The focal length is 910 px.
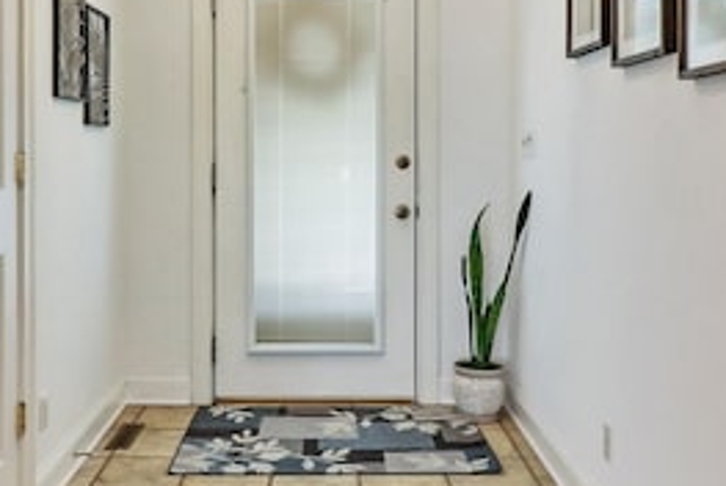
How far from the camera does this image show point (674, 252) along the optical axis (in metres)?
2.13

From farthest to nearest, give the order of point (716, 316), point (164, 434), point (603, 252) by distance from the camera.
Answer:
point (164, 434) > point (603, 252) > point (716, 316)

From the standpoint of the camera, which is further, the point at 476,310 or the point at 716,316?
the point at 476,310

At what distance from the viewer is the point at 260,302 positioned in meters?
4.03

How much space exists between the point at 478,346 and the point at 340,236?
0.75 metres

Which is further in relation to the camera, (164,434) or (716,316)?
(164,434)

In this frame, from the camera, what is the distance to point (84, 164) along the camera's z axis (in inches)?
128

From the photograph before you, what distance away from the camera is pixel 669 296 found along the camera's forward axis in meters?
2.16

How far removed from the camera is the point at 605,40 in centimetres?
258

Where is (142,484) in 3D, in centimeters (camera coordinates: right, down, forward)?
(-74, 79, 307)

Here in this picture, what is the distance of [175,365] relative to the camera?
4.00m

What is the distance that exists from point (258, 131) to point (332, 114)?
34 cm

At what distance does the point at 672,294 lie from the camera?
2147 mm

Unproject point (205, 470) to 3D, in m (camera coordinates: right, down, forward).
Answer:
(-0.55, 0.78, 3.20)

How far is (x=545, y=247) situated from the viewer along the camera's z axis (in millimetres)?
3376

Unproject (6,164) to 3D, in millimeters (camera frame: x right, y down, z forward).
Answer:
(-985, -219, 2454)

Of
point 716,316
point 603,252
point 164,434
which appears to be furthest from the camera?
point 164,434

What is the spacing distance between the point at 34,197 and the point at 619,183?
1687mm

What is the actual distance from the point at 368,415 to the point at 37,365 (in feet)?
5.05

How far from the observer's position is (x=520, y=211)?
3667 mm

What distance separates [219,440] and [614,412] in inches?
62.3

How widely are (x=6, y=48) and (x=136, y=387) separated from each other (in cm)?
194

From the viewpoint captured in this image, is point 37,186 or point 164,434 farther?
point 164,434
